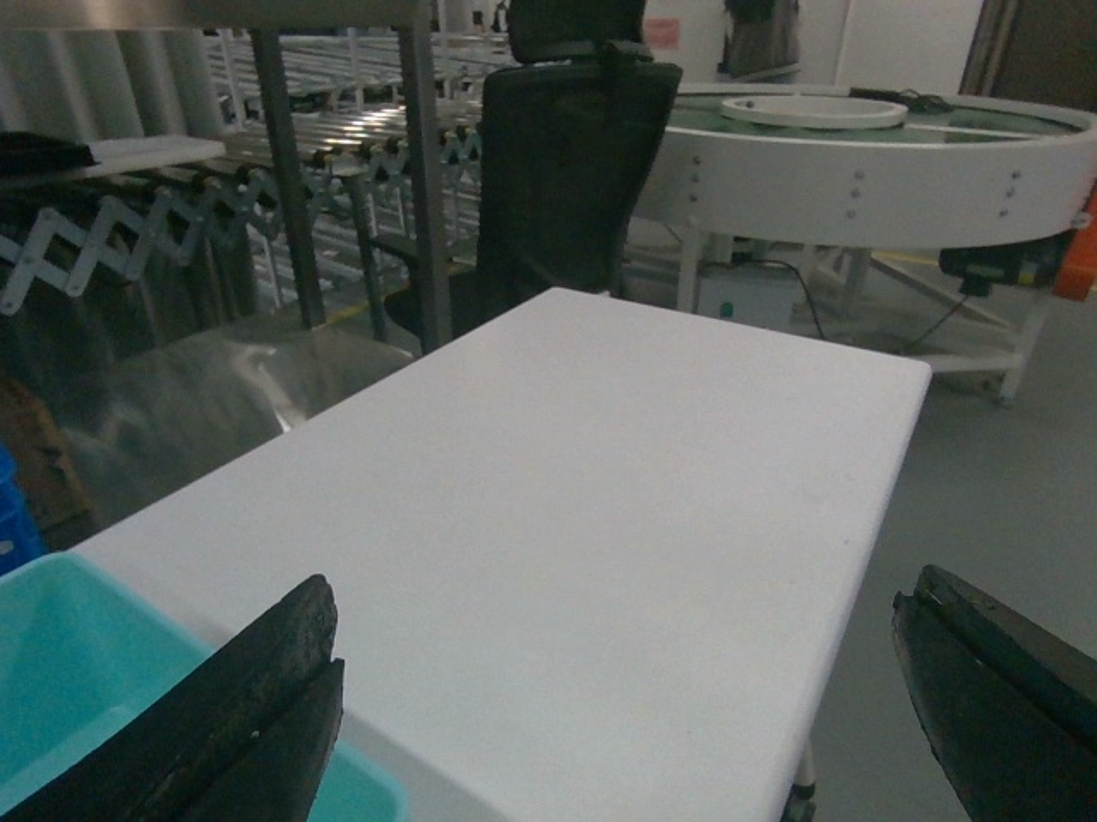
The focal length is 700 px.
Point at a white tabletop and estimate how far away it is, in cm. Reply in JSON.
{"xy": [602, 497], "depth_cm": 55.9}
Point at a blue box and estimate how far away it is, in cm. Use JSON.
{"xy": [101, 687], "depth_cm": 35.0}
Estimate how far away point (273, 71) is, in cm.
128.4
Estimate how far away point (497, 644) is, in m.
0.420
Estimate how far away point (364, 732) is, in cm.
36.7
